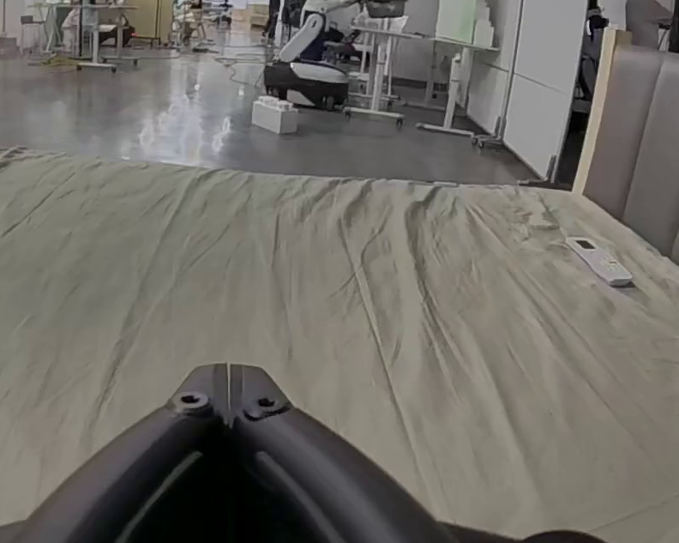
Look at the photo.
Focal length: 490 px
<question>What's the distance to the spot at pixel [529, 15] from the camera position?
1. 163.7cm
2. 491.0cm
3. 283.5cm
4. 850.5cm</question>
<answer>3</answer>
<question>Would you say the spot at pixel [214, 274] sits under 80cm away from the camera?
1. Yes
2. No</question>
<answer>1</answer>
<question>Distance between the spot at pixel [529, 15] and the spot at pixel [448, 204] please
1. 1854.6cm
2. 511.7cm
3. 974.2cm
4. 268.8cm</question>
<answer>4</answer>
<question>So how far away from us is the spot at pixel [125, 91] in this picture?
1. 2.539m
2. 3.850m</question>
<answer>2</answer>
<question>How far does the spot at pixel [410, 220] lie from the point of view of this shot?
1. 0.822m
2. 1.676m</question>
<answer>1</answer>
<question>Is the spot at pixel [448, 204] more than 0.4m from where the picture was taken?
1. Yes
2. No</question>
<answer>1</answer>
